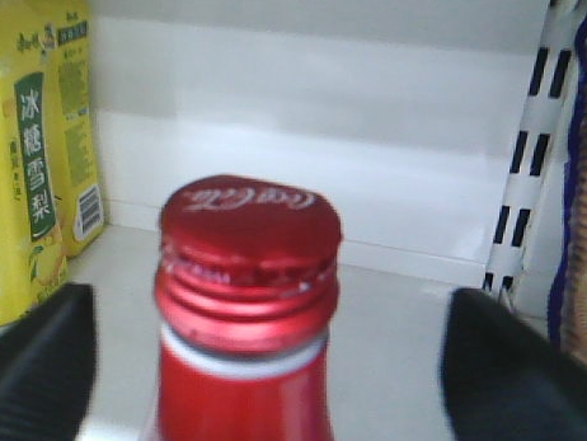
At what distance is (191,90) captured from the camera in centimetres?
40.1

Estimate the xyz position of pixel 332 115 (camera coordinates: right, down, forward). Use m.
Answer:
(0.024, -0.066, 0.390)

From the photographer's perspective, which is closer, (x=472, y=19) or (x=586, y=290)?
(x=586, y=290)

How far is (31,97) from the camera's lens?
1.051ft

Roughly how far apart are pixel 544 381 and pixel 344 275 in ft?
1.107

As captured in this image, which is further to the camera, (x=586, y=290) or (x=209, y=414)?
(x=586, y=290)

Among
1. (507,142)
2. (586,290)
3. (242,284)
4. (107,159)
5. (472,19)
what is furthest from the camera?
(107,159)

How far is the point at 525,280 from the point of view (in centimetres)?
39.9

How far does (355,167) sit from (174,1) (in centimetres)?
15.3

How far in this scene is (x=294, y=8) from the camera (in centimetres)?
36.5

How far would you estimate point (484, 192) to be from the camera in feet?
1.289

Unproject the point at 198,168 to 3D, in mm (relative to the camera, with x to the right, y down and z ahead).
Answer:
(-65, -36, 427)

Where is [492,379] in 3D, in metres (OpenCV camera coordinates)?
(0.031, 0.025, 0.103)

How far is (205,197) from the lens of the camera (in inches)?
3.72

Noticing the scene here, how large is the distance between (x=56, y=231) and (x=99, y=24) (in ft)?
0.445

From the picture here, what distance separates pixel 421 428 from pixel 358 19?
0.729 feet

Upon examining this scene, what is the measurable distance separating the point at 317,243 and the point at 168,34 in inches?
13.14

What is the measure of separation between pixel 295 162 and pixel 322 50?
0.250ft

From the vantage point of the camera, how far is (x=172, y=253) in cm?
8.7

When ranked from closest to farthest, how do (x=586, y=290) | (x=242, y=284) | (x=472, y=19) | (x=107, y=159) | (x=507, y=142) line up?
(x=242, y=284)
(x=586, y=290)
(x=472, y=19)
(x=507, y=142)
(x=107, y=159)

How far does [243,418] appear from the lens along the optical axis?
0.094 metres

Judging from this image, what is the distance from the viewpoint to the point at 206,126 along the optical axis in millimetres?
411

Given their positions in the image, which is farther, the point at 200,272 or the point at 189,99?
the point at 189,99
